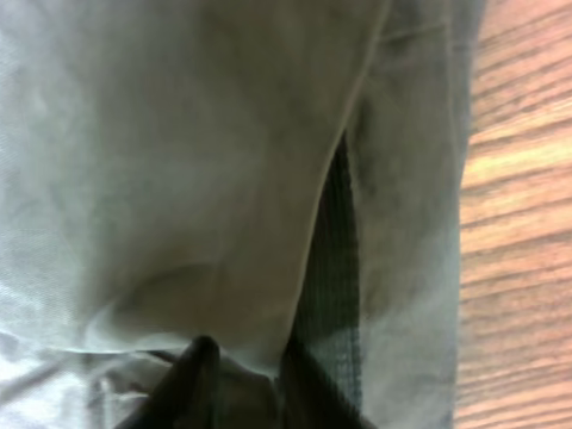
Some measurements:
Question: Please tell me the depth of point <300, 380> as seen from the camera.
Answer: About 6.8 centimeters

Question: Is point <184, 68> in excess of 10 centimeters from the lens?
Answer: Nope

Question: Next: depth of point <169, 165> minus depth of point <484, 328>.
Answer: About -2.9 centimeters

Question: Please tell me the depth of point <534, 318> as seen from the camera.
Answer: About 11.1 centimeters

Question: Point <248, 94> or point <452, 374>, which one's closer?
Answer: Point <248, 94>

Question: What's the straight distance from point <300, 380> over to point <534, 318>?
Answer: About 7.7 centimeters

